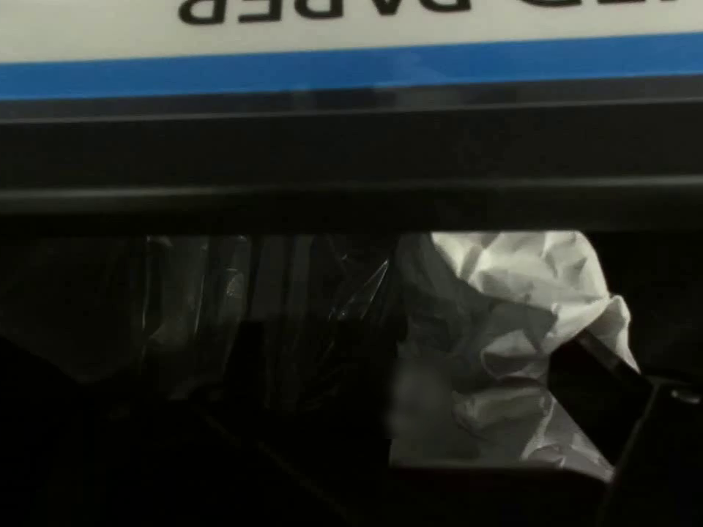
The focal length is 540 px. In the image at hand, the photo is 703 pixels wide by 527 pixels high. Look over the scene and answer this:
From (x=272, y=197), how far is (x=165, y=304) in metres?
0.29

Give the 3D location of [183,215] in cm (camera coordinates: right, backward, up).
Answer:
(-3.8, -11.9, 1.1)

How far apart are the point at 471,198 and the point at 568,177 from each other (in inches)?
0.80

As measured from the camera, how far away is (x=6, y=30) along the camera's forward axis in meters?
0.13

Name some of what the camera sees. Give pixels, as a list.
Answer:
- crumpled paper (526, 293)

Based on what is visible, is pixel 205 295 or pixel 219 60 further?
pixel 205 295

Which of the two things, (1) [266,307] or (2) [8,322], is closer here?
(2) [8,322]

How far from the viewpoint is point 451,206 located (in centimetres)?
12.0

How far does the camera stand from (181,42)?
127 mm

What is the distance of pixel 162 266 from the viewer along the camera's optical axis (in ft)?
1.23

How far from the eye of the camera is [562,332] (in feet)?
0.49

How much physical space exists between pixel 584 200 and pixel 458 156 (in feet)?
0.09

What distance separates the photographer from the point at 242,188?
0.12 m

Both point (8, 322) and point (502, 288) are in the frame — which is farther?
point (8, 322)

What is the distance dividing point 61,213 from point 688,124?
5.45 inches

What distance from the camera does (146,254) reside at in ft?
1.18

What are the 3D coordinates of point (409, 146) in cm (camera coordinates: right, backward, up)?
(1.2, -11.8, 2.5)

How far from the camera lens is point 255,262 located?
0.46 m
